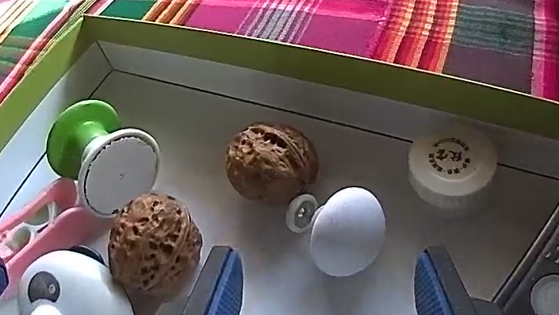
If this photo were mirrored left to right, would the white panda-face toy end up on the right half? Answer: Yes
A scan reads the image's pixels row by row starting from the top. Which does it reach first, the white round cap seen at (451, 165) or the white egg-shaped knob? Answer: The white round cap
Keeping the white egg-shaped knob visible while masking the white round cap seen at (451, 165), from which side of the image should a card slide in: right or left? Answer: Right
If this photo were rotated 180 degrees, which would then sit nearer the bottom edge, the white egg-shaped knob or the white panda-face toy? Answer: The white egg-shaped knob
Using pixel coordinates with the origin at the top-left corner, does the white egg-shaped knob have a smaller x value than the white round cap seen at (451, 165)? Answer: Yes
